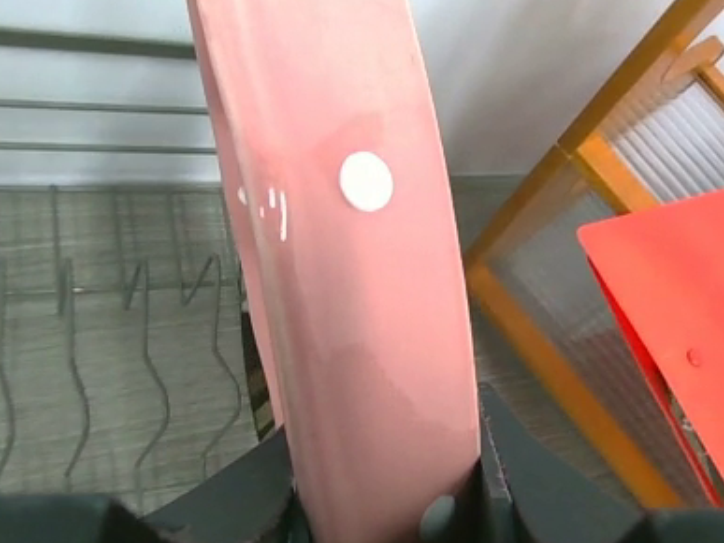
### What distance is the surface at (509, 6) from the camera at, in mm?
389 millimetres.

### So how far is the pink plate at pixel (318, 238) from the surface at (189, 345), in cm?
34.6 centimetres.

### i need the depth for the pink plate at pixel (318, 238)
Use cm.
8.2 centimetres.

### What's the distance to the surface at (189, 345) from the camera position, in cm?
41.4 centimetres.

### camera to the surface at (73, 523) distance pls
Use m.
0.037 metres.

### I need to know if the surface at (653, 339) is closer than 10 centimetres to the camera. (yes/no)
No.

